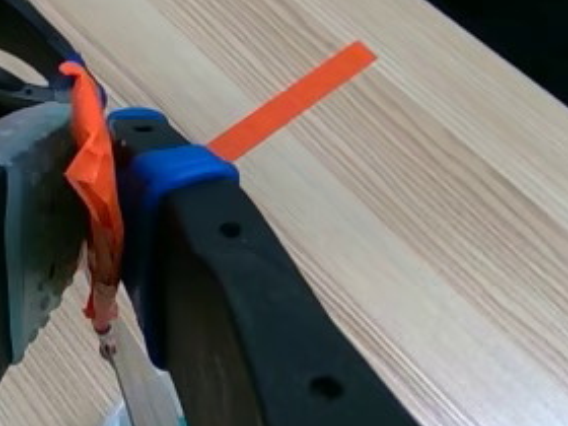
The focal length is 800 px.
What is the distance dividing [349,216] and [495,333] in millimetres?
101

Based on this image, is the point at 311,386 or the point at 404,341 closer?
the point at 311,386

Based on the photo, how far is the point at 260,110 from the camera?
513mm

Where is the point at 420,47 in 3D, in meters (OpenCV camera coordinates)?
(0.092, -0.114, 0.551)

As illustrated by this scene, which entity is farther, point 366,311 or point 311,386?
point 366,311

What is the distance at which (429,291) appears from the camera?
469 mm

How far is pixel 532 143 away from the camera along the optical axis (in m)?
0.523

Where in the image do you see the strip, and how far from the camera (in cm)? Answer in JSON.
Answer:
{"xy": [297, 100], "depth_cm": 51.9}

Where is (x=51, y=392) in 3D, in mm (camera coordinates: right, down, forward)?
(-122, 94, 417)

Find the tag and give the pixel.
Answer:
[94,185]

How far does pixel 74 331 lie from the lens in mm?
433

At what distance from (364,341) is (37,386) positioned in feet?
0.580

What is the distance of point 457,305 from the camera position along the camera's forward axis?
0.467 meters

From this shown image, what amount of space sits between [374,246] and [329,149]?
6.9 cm

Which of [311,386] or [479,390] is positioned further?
[479,390]

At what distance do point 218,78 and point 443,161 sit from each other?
0.152 meters

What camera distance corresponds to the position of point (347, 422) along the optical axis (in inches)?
2.63

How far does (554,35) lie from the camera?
64.0 cm

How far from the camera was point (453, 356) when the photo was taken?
1.486 feet
